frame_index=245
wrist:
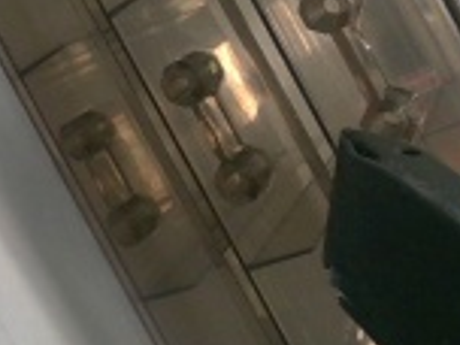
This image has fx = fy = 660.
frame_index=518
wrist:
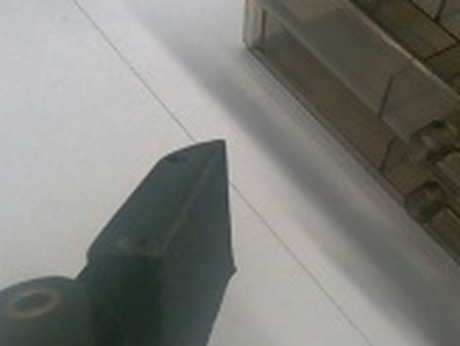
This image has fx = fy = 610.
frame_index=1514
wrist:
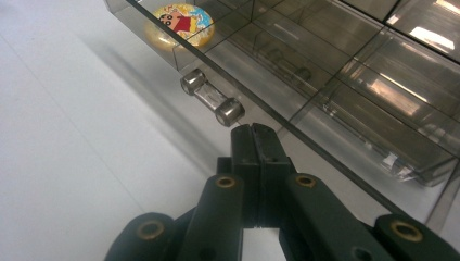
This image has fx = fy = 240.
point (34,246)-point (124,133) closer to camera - point (34,246)
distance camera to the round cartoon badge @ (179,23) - 150 mm
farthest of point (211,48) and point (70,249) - point (211,48)
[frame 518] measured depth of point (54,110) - 230 mm
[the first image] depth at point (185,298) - 178 mm
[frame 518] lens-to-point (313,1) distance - 187 mm
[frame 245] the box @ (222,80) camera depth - 152 mm
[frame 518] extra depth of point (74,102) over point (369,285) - 44 mm
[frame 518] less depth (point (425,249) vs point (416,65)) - point (416,65)
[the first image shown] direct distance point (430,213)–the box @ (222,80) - 75 mm
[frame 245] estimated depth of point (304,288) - 165 mm
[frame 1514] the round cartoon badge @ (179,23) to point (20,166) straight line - 126 mm
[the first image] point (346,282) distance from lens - 103 mm
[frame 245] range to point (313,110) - 147 mm
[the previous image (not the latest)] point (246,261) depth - 194 mm
